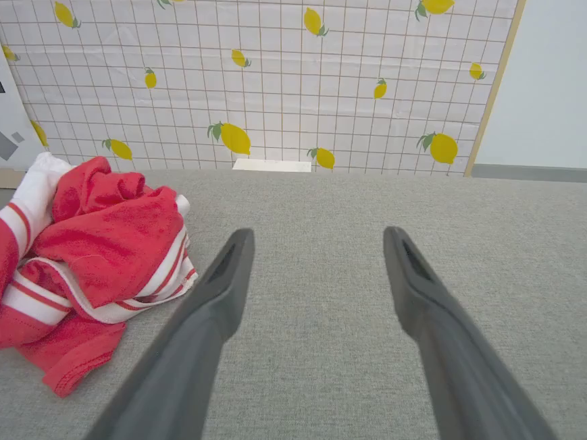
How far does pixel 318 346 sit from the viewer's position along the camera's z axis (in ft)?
0.719

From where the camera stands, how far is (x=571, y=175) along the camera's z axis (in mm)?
1129

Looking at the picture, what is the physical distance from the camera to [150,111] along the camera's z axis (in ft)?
2.949

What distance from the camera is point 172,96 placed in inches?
34.26

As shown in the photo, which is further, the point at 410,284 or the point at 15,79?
the point at 15,79

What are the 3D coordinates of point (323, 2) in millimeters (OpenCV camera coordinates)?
(69, -497, 727)

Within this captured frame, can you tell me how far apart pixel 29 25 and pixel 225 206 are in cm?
84.8

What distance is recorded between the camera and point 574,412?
0.182m

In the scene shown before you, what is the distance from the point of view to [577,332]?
0.734 feet

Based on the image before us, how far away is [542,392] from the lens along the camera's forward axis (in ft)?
0.630

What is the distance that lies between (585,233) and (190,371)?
1.353ft

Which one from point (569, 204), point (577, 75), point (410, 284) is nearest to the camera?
point (410, 284)

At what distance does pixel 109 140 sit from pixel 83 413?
3.076ft

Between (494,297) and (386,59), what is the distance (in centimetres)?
71.0

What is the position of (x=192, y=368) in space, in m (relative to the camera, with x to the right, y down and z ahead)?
(-0.020, 0.030, 0.067)

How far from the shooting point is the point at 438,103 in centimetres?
84.1

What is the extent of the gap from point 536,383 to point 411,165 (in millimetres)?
818

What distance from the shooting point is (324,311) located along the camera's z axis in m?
0.242

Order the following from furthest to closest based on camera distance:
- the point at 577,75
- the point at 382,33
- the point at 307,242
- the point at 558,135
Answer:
the point at 558,135 → the point at 577,75 → the point at 382,33 → the point at 307,242

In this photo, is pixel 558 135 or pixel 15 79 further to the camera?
pixel 558 135

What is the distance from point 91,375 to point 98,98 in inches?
35.29

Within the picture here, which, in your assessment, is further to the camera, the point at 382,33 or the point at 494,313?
the point at 382,33

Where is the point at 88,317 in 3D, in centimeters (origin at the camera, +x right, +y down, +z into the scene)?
(-13.4, 6.4, 21.8)
